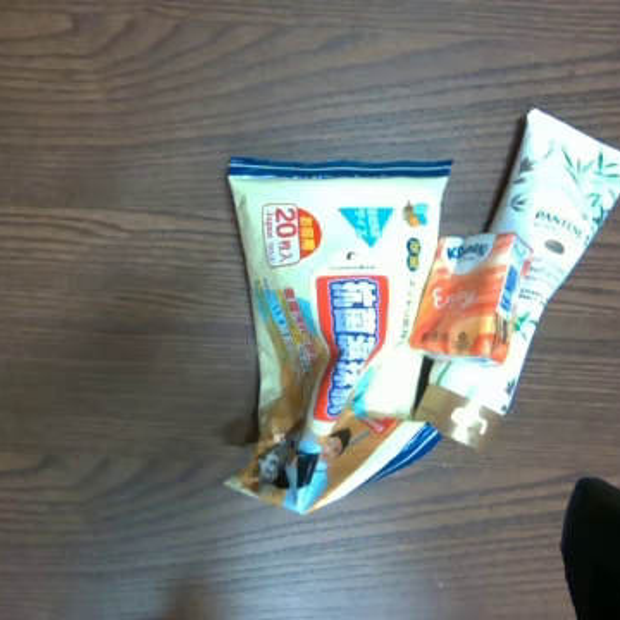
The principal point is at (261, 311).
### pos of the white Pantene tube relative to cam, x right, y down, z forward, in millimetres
(191, -84, 342)

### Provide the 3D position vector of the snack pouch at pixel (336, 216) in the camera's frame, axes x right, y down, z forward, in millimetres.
(45, -56, 328)

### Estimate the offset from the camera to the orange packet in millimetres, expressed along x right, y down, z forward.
(119, 10, 329)

